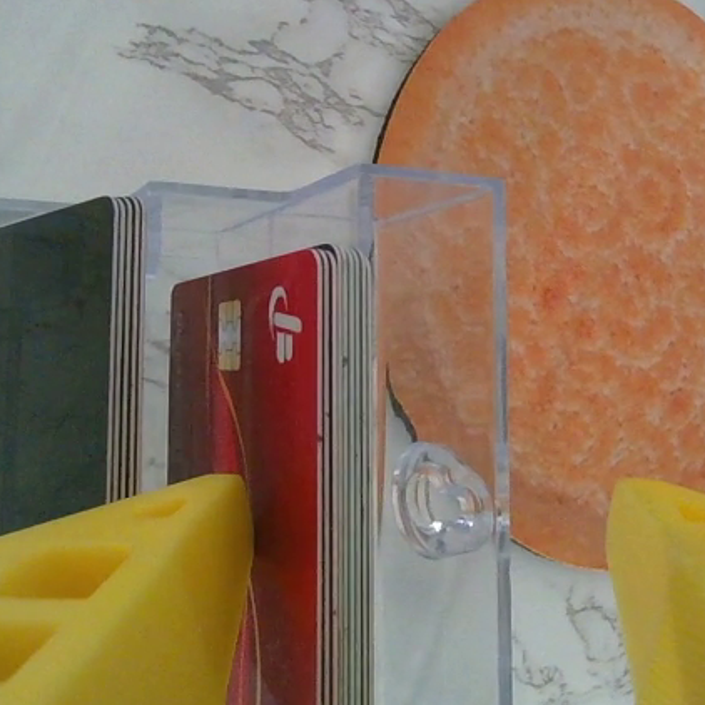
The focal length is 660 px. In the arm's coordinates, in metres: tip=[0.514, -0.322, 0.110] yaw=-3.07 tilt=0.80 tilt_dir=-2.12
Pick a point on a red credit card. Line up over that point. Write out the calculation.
Red credit card: pixel (246, 336)
Spot straight below the gripper: (256, 451)
Offset right in the image: about -0.022 m
Offset up in the image: about 0.026 m
Image right, in the arm's axes = (cos(yaw), sin(yaw)) = (cos(-3.07), sin(-3.07)) = (-0.997, -0.072)
Image up, in the arm's axes = (-sin(yaw), cos(yaw)) = (0.072, -0.997)
Move = offset right * image right + offset up * image up = -0.022 * (-0.997, -0.072) + 0.026 * (0.072, -0.997) = (0.024, -0.024) m
Goal = tip + move = (0.514, -0.322) + (0.024, -0.024) = (0.538, -0.346) m
Length of the move = sqrt(0.024^2 + (-0.024)^2) = 0.034 m
Lined up before the move (within 0.02 m)? 0.034 >= 0.02, so no
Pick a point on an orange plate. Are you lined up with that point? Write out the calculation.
Orange plate: pixel (577, 86)
Spot straight below the gripper: (256, 451)
Offset right in the image: about 0.107 m
Offset up in the image: about 0.125 m
Image right, in the arm's axes = (cos(yaw), sin(yaw)) = (cos(-3.07), sin(-3.07)) = (-0.997, -0.072)
Image up, in the arm's axes = (-sin(yaw), cos(yaw)) = (0.072, -0.997)
Move = offset right * image right + offset up * image up = 0.107 * (-0.997, -0.072) + 0.125 * (0.072, -0.997) = (-0.098, -0.132) m
Goal = tip + move = (0.514, -0.322) + (-0.098, -0.132) = (0.416, -0.454) m
Length of the move = sqrt((-0.098)^2 + (-0.132)^2) = 0.164 m
Lined up (within 0.02 m)? 0.164 >= 0.02, so no
